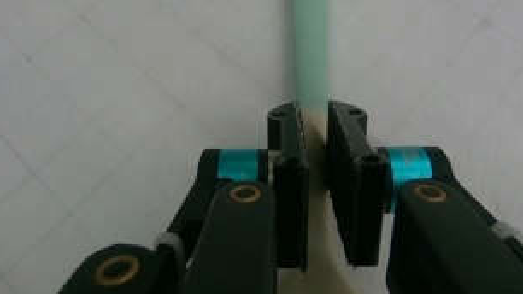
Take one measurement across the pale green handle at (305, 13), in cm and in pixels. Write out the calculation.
Real size ≈ 1.3 cm
Opposite edges: (291, 14), (327, 13)
Apparent size = √((327 − 291)² + (14 − 13)²) = 36 px
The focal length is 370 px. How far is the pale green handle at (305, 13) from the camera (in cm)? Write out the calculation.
Distance = focal length × real size ÷ apparent size = 370 × 1.3 ÷ 36 = 13.4 cm
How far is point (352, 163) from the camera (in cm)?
7.6
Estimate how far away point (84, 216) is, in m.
0.11
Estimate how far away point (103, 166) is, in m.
0.12
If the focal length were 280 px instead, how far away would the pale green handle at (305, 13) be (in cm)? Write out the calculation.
Distance = focal length × real size ÷ apparent size = 280 × 1.3 ÷ 36 = 10.1 cm
